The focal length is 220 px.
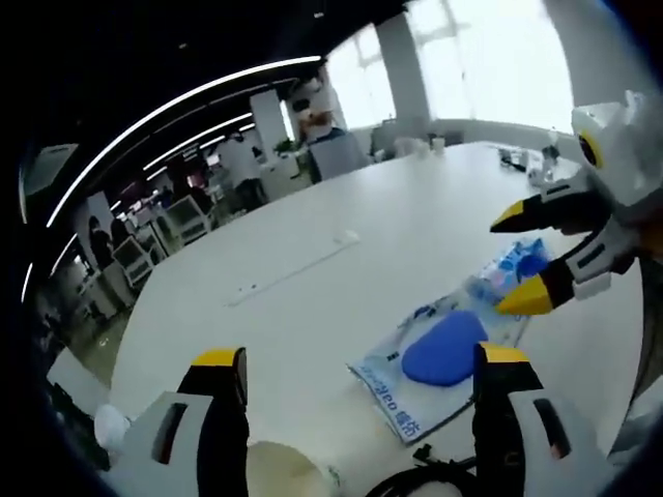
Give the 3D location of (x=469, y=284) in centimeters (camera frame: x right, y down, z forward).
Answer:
(15.9, 3.9, 27.0)

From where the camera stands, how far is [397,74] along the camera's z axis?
213.7 centimetres

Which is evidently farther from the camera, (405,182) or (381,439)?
(405,182)

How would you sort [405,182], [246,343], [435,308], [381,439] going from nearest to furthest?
[381,439] < [435,308] < [246,343] < [405,182]

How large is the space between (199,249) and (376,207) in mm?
657

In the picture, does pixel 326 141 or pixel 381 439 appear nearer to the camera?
pixel 381 439

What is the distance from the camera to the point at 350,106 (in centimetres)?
334.2

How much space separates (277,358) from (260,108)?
575.2 centimetres

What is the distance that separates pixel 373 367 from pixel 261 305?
23.1cm

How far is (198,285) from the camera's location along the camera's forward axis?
46.3cm

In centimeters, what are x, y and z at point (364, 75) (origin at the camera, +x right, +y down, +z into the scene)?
(16.8, -288.9, 264.2)

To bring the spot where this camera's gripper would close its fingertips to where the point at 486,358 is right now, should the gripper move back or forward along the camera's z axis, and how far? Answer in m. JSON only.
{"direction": "back", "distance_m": 0.046}

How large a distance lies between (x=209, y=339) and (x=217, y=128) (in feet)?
18.763

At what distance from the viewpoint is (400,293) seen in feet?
1.025

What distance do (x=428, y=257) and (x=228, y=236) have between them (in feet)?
2.169

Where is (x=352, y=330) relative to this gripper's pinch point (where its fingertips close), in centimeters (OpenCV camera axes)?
(0.2, 4.8, 15.2)

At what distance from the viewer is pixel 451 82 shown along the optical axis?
168.4cm

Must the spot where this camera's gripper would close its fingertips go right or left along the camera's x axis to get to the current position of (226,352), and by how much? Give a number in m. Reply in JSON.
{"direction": "left", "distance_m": 0.061}

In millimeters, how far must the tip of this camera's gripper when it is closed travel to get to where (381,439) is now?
127

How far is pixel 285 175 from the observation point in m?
2.767

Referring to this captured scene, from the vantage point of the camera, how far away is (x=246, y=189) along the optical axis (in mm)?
2337

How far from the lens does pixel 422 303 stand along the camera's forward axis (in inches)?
11.27

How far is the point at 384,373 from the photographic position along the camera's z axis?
0.205 m

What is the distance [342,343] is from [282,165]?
2.938m

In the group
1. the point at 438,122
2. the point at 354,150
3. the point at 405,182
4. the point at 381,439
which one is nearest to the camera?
the point at 381,439

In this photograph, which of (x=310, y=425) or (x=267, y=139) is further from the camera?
(x=267, y=139)

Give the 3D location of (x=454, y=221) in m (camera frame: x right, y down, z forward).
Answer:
(0.223, -0.076, 0.447)
